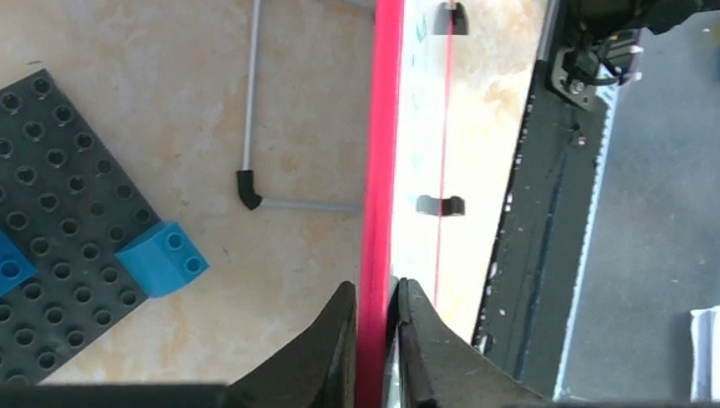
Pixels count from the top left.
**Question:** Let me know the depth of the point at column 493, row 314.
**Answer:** Roughly 18.5 inches.

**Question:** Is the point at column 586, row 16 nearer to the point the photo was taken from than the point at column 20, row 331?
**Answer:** No

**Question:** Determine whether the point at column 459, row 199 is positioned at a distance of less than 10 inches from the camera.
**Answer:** No

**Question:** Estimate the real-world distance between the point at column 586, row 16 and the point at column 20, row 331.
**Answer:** approx 20.7 inches

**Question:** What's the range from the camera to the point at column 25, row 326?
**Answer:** The depth is 10.6 inches.

